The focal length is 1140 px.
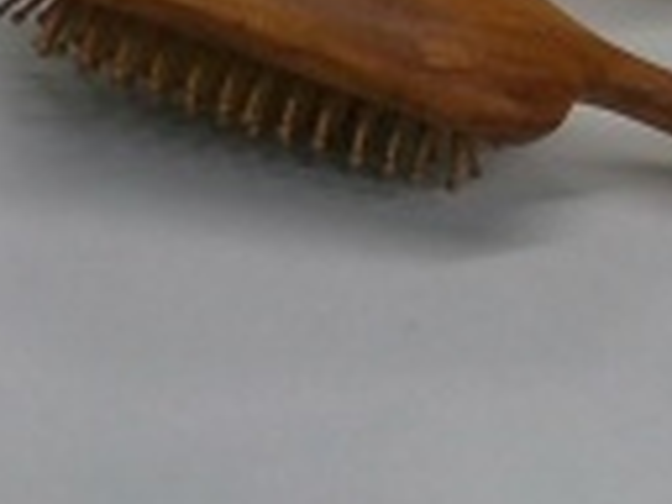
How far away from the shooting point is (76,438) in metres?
0.178

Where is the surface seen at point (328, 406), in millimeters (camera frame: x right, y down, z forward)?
(-2, 26, 200)

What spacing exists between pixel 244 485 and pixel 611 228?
0.125 metres

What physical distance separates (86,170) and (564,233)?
0.348ft

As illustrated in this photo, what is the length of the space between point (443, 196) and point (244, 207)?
0.162ft

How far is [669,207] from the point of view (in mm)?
286

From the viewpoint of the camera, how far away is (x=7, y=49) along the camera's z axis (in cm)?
26.1

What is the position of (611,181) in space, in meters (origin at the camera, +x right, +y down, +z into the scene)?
(0.064, -0.018, 0.288)

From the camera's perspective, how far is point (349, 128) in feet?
0.831

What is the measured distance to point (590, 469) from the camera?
208mm

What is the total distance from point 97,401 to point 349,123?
0.313ft

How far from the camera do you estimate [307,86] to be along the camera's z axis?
0.239 metres

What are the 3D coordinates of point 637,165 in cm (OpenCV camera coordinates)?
(7.3, -2.2, 29.7)

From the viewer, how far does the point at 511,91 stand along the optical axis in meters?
0.241

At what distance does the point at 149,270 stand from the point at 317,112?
0.178 ft

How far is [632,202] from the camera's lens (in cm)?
28.3

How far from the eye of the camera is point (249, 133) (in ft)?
0.854
